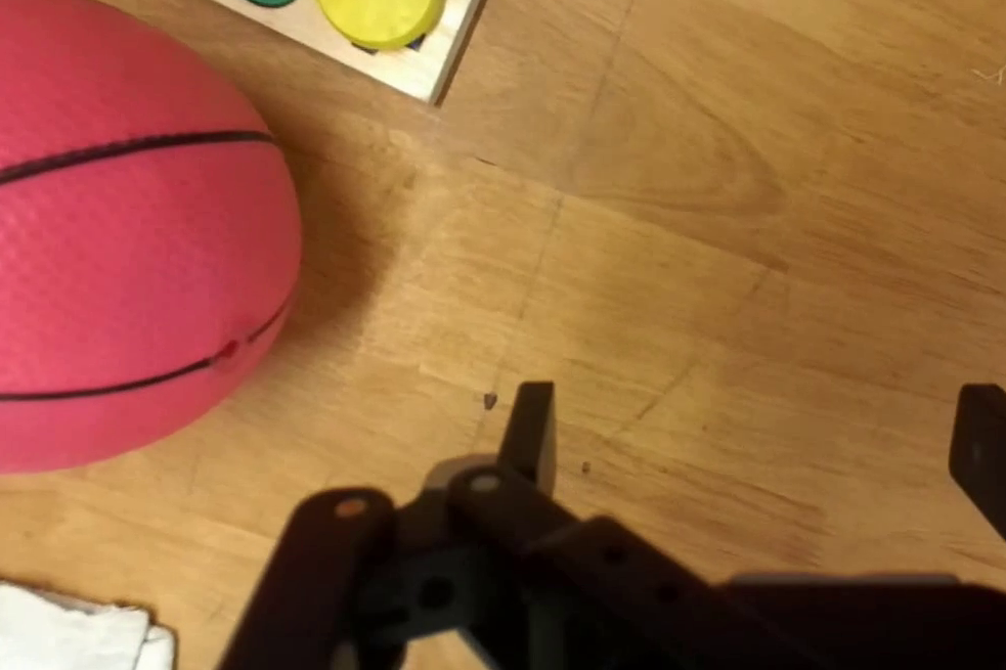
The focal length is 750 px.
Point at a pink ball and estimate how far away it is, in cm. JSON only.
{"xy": [132, 236], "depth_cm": 15.8}
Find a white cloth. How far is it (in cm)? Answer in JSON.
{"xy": [27, 630], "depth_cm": 26.9}
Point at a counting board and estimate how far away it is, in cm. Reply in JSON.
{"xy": [413, 68], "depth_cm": 23.2}
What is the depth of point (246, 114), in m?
0.195
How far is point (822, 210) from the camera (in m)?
0.255
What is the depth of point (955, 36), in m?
0.247
